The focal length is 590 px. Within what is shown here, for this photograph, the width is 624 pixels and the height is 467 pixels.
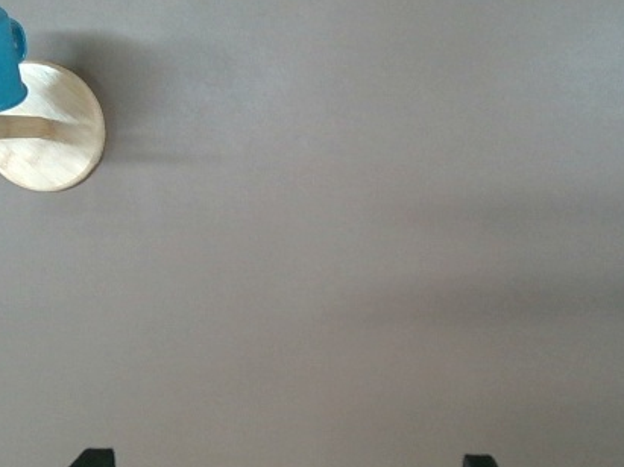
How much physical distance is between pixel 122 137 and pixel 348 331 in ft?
1.04

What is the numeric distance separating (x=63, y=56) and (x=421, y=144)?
37.7 centimetres

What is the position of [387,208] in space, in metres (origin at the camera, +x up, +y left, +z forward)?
(0.026, -0.081, 0.625)

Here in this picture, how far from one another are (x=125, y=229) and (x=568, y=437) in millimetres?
555

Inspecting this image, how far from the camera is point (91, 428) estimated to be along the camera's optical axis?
2.243 ft

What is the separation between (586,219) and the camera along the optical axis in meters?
0.62

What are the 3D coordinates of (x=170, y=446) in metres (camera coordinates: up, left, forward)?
(-0.252, 0.166, 0.684)

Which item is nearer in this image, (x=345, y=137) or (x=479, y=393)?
(x=345, y=137)

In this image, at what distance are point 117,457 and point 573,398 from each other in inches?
21.14

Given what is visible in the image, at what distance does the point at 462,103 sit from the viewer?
603mm

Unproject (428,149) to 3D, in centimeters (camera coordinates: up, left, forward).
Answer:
(8.7, -12.1, 61.3)

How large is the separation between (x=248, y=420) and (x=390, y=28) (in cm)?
45.6

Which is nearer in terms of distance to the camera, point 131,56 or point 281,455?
point 131,56

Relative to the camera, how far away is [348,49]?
59.9 centimetres

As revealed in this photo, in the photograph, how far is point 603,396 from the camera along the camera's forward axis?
65.2 centimetres

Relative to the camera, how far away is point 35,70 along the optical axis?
602 mm

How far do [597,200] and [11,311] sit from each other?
65.3 cm

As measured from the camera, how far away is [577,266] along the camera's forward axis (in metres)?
0.63

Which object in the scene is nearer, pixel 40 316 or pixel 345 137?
pixel 345 137

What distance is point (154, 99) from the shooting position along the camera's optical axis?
2.019ft

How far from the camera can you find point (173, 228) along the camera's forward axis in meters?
0.64
